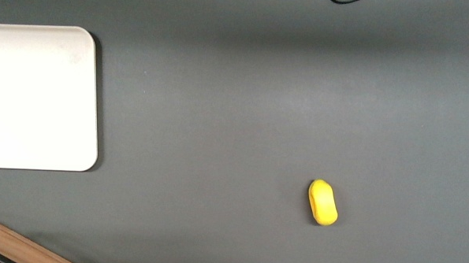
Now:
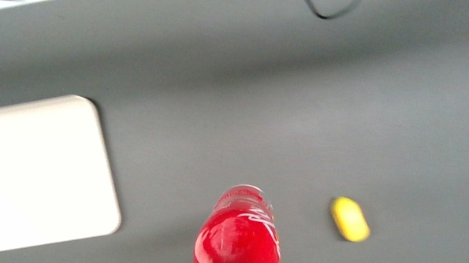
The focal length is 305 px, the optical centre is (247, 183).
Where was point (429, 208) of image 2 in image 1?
[402, 208]
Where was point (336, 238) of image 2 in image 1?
[306, 220]
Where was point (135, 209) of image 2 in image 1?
[114, 152]
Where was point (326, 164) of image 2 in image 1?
[311, 144]
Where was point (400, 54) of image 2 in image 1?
[402, 52]
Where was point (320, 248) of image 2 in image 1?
[289, 226]
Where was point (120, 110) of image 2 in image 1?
[120, 51]
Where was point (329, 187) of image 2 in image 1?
[309, 168]
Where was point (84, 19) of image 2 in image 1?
out of view
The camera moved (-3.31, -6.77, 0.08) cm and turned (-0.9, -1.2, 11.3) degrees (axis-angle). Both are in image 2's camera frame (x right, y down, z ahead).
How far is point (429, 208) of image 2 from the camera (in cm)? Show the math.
Match in image 1: (402, 208)
Lens distortion: small
Corrected for the turn = (402, 208) rotated by (0.9, 1.2, -11.3) degrees = (411, 172)
Disparity in y = 172 - 208 = -36 px
Pixels from centre = 172 - 183 = -11 px
Depth = (focal length * move down - pixels from centre * move ahead) / disparity = (305 * (-6.77) - (-11) * 0.08) / (-36) = (-2064.85 - (-0.88)) / (-36) = -2063.97 / (-36) = 57.3 cm
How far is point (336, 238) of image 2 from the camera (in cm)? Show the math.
Match in image 1: (306, 220)
Lens distortion: small
Corrected for the turn = (306, 220) rotated by (0.9, 1.2, -11.3) degrees = (318, 202)
Disparity in y = 202 - 238 = -36 px
Pixels from centre = 202 - 183 = 19 px
Depth = (focal length * move down - pixels from centre * move ahead) / disparity = (305 * (-6.77) - 19 * 0.08) / (-36) = (-2064.85 - 1.52) / (-36) = -2066.37 / (-36) = 57.4 cm
